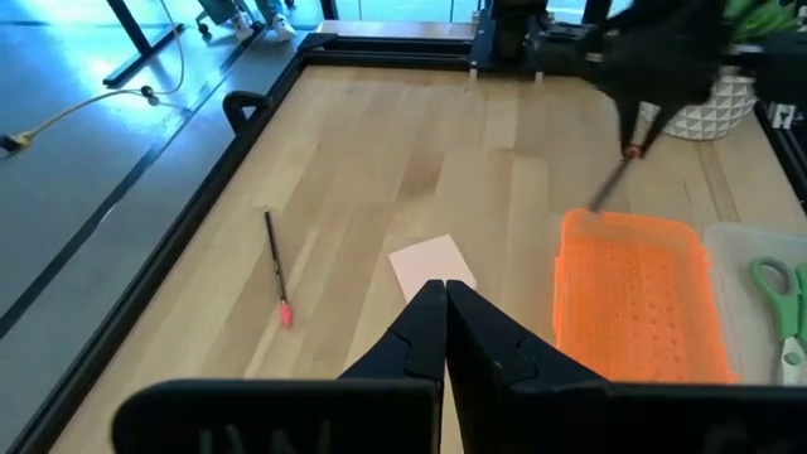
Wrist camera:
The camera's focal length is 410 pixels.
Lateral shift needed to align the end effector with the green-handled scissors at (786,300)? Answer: 34.8 centimetres right.
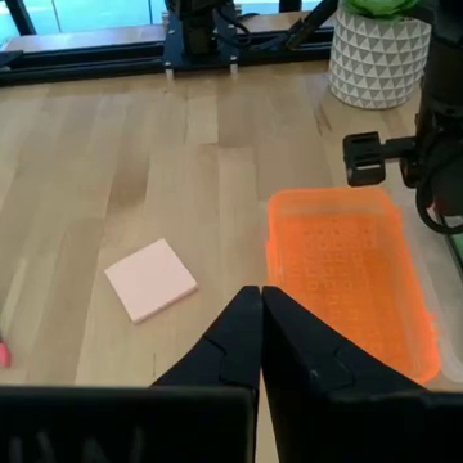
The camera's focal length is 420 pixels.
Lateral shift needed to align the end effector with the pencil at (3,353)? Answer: 22.6 centimetres left.
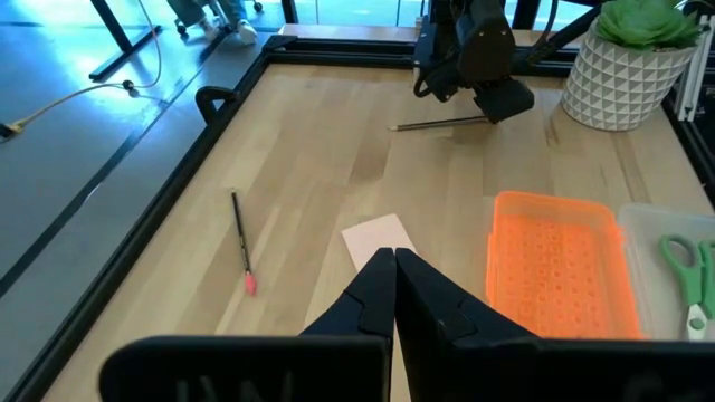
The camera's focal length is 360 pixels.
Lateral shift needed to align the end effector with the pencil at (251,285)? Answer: 14.0 centimetres left.
